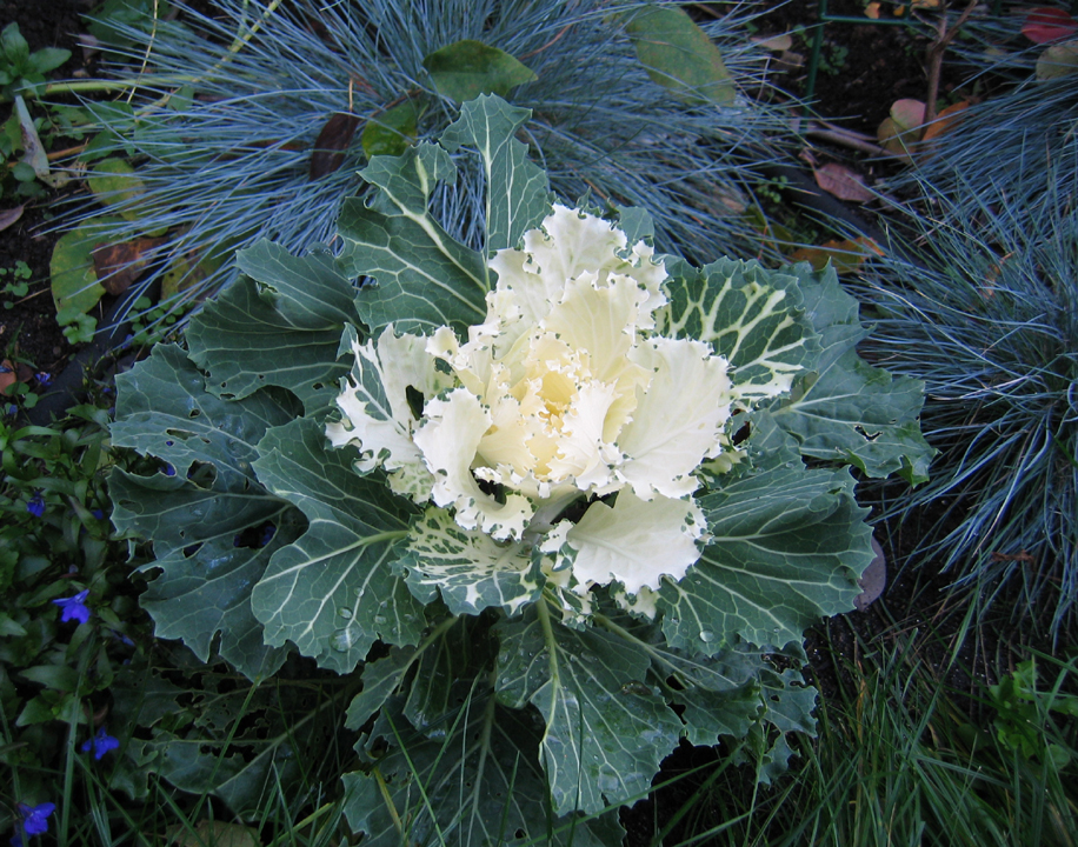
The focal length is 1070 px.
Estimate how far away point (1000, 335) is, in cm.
55.0
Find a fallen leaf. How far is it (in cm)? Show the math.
Pixel: (474, 71)
Edges: (423, 65), (534, 74)
Apparent span = √((534 - 423)² + (74 - 65)²) = 111 px
Real span ≈ 5.4 cm
Depth = focal length · real span / apparent span = 1070 · 5.4 / 111 = 52.1 cm
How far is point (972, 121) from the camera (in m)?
0.650
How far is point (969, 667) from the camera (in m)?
0.521
